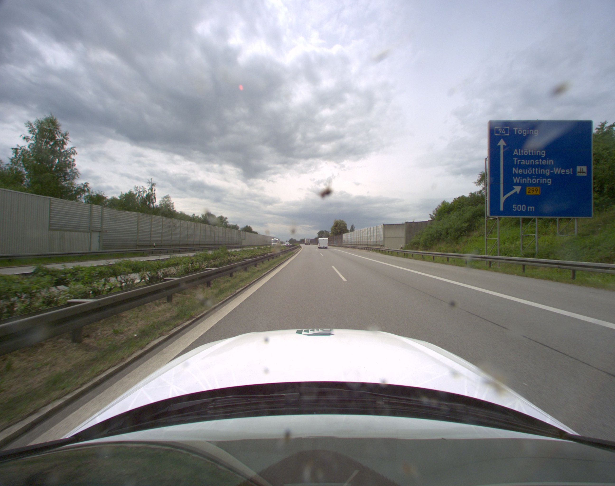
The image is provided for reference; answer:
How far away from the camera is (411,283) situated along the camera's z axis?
855 centimetres

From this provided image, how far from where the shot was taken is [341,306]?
18.3 ft

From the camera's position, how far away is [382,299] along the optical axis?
242 inches

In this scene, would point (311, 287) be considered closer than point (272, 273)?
Yes

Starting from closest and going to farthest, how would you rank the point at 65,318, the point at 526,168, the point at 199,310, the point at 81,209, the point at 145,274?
the point at 65,318
the point at 199,310
the point at 145,274
the point at 526,168
the point at 81,209

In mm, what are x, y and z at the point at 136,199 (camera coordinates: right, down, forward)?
(-33608, -8023, 44207)

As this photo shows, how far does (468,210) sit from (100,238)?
116 feet

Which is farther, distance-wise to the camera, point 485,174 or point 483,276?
point 485,174

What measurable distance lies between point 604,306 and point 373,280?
19.4 feet

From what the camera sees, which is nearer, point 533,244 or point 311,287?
point 311,287

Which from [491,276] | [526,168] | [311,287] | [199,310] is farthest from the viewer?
[526,168]

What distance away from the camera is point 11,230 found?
14.5m

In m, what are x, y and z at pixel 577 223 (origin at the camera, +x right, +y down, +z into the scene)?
(16.74, -1.11, 14.49)

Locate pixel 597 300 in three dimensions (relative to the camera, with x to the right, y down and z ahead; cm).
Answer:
(716, 145, 577)

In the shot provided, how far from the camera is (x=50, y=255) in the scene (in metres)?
15.0

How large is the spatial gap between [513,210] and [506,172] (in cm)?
229

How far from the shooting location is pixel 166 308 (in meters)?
4.90

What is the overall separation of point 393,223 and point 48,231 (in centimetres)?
3598

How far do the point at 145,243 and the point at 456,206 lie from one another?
3900 cm

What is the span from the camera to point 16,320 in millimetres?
2602

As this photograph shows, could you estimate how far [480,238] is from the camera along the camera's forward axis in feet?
67.5

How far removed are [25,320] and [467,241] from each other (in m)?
26.2

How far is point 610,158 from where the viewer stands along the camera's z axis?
14.0m
